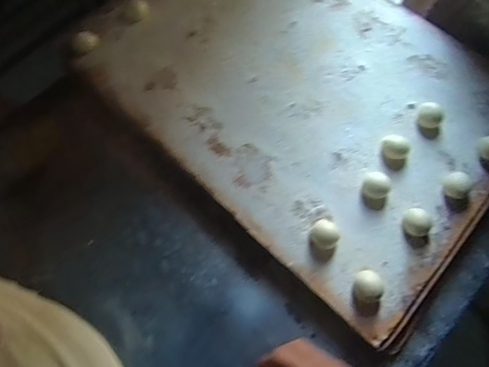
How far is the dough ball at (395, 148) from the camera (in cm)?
49.7
